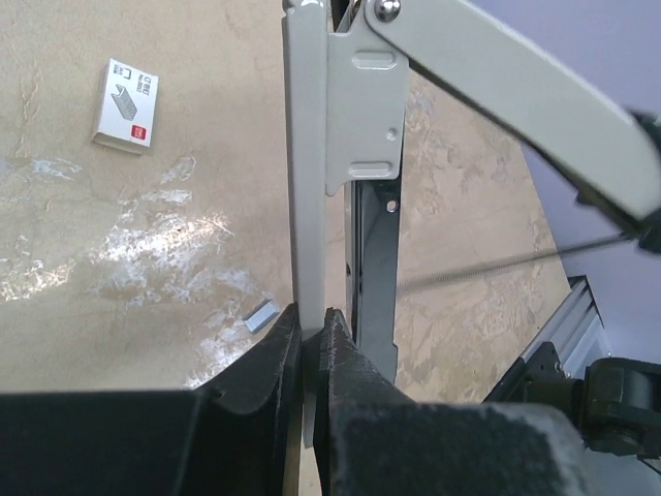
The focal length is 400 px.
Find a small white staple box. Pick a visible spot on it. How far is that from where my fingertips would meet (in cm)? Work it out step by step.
Where the fingertips would meet: at (314, 318), depth ≈ 14.8 cm
Small white staple box: at (125, 119), depth ≈ 25.3 cm
Forward = object depth − fingertip depth = 25.3 − 14.8 = 10.5 cm
Right of the fingertips ≈ -12.6 cm
Down from the fingertips ≈ -10.8 cm
Distance = √(forward² + right² + down²) = √(10.5² + (-12.6)² + (-10.8)²) = 19.6 cm
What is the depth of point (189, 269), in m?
0.277
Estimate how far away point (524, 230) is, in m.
0.592
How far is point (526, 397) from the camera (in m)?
0.473
